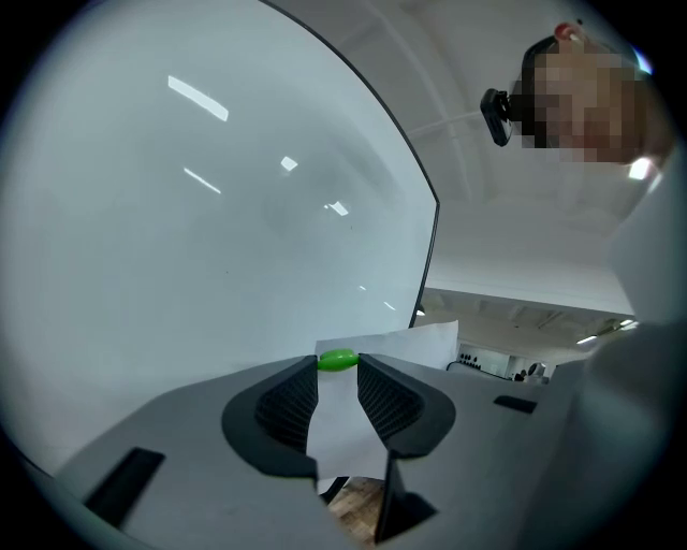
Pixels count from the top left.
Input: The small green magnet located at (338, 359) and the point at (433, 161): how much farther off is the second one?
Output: 68.4 inches
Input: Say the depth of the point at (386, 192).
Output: 9.9 inches
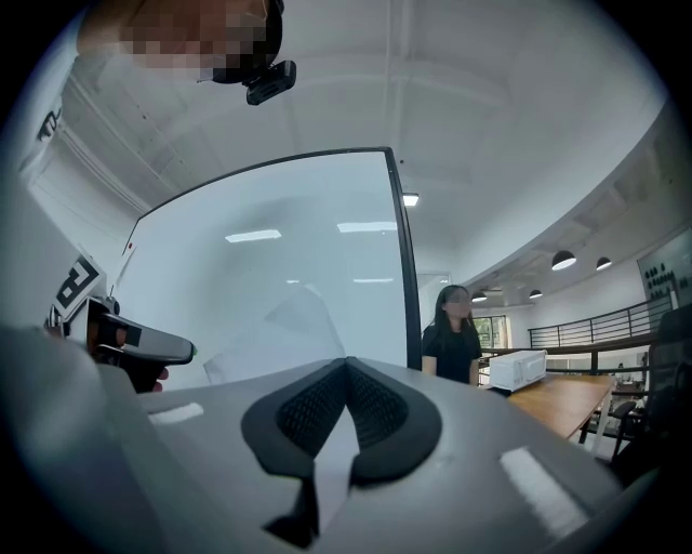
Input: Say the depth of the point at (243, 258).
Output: 10.5 inches
